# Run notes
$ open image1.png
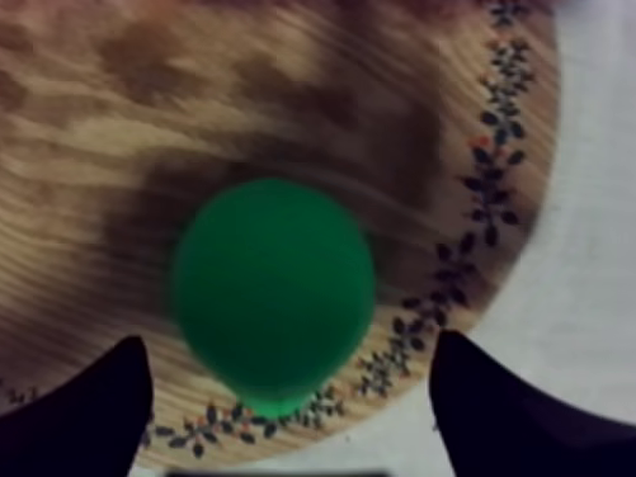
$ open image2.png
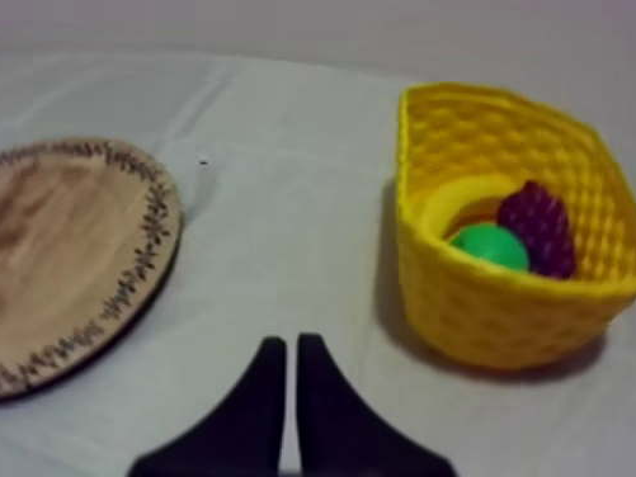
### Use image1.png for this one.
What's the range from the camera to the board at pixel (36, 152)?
6.0 inches

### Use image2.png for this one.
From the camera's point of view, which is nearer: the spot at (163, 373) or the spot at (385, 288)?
the spot at (163, 373)

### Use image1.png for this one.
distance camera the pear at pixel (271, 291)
5.0 inches

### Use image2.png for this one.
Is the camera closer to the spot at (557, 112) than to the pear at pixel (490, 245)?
no

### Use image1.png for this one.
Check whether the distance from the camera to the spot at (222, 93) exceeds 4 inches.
yes

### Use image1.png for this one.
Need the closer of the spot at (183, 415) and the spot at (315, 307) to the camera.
the spot at (315, 307)

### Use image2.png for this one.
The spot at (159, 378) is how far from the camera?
11.3 inches

